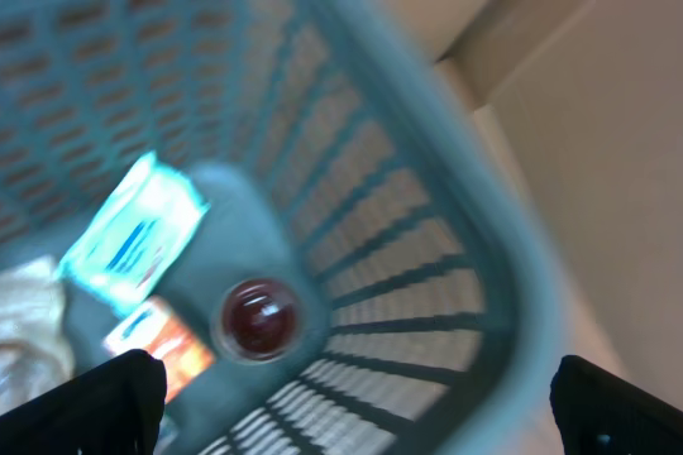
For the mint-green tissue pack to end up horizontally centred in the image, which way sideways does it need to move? right
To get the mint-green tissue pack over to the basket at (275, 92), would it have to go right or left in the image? right
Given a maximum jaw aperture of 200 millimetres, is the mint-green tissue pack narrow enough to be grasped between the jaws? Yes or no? yes
